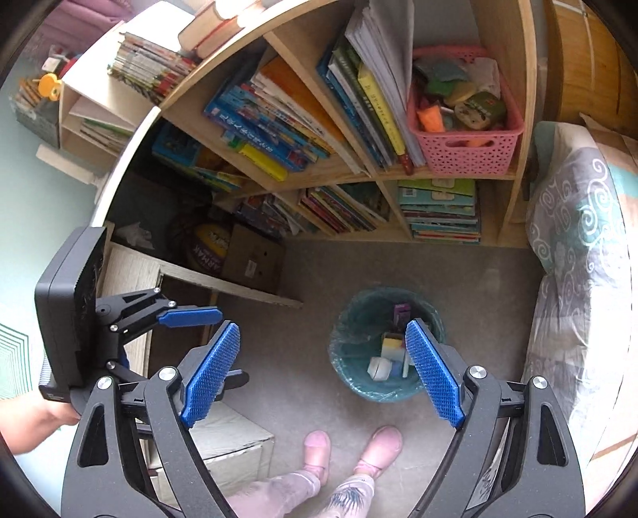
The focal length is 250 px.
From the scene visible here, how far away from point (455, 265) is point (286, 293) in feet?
2.082

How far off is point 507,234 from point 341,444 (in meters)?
0.884

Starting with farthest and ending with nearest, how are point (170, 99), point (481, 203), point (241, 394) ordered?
point (241, 394) → point (481, 203) → point (170, 99)

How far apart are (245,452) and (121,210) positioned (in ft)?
3.244

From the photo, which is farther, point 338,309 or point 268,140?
point 338,309

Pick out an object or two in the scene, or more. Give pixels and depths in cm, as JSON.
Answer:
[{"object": "cardboard box", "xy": [255, 259], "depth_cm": 88.2}]

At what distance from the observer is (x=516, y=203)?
1.818ft

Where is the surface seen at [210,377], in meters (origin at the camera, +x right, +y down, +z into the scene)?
(-0.043, 0.046, 0.080)

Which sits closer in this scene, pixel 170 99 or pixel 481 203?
pixel 170 99

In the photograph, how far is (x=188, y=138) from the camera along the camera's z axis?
1.876 feet

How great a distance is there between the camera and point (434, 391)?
7.7cm

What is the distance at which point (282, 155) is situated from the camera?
534 mm

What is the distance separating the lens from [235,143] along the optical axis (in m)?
0.488

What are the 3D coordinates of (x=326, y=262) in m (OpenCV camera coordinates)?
(0.017, 0.011, 0.920)

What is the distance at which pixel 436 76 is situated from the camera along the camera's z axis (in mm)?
319

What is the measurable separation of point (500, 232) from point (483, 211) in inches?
5.03

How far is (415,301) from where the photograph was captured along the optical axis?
1.574 feet

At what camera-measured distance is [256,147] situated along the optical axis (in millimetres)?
513
